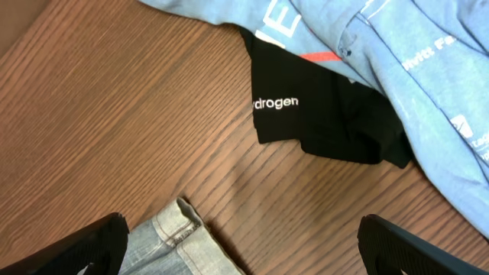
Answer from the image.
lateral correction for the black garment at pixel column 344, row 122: Right.
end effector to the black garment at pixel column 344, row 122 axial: 13 centimetres.
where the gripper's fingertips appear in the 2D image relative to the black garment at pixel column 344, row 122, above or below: Below.
